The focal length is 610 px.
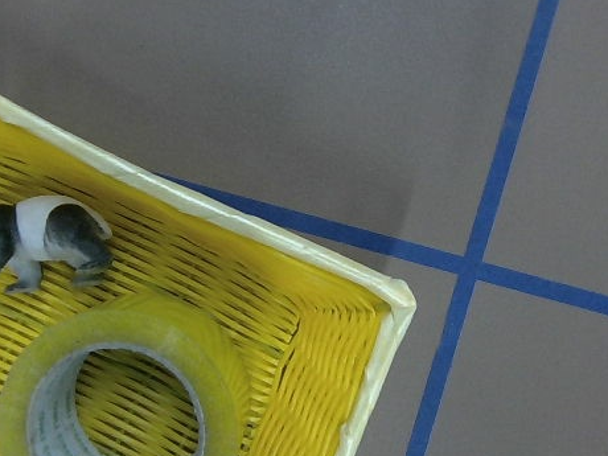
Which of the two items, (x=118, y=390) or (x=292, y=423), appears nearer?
(x=292, y=423)

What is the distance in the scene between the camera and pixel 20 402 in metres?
0.271

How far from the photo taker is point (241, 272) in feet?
1.041

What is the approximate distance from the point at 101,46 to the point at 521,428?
0.999 ft

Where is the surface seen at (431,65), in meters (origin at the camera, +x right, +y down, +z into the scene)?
(0.068, -0.086, 0.326)

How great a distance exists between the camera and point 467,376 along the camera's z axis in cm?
33.0

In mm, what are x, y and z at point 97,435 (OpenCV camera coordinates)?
(-110, 110, 320)

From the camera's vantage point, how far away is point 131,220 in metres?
0.319

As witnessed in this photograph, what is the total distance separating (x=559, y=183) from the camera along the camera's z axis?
1.079 feet

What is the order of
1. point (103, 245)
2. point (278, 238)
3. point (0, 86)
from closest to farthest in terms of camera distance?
point (278, 238) → point (103, 245) → point (0, 86)

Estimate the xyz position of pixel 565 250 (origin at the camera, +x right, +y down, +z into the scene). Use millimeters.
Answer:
(139, 12, 330)

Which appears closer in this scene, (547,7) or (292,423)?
(292,423)

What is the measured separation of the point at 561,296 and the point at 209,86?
219 mm

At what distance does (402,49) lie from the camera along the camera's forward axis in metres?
0.326

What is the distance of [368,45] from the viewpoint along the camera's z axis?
32.5 cm

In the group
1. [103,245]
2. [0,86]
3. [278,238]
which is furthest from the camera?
[0,86]

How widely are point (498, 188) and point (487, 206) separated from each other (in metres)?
0.012

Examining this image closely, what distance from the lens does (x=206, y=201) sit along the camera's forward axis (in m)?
0.255

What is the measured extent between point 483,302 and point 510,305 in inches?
0.59

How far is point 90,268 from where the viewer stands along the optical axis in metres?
0.280

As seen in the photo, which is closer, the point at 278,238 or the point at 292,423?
the point at 278,238

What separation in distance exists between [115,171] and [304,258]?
3.43 inches

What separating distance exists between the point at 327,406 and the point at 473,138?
160mm
